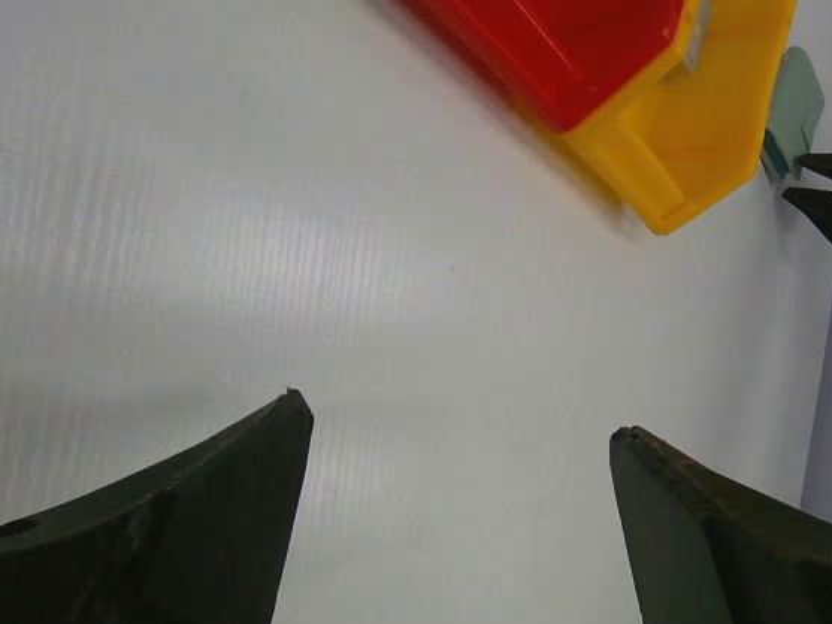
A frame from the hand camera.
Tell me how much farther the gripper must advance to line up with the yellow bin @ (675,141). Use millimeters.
Close to 281 mm.

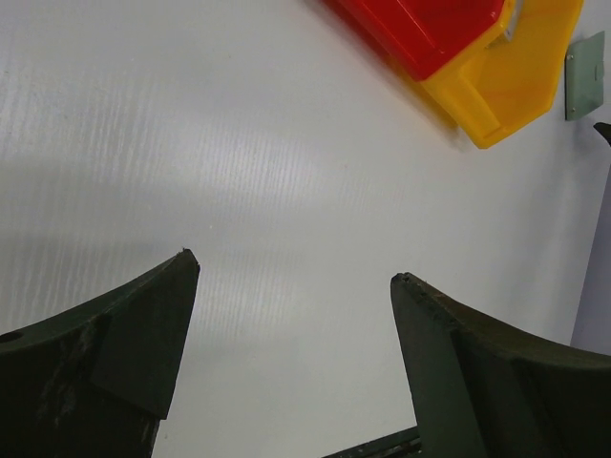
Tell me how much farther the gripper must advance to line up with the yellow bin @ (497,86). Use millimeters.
Close to 271 mm.

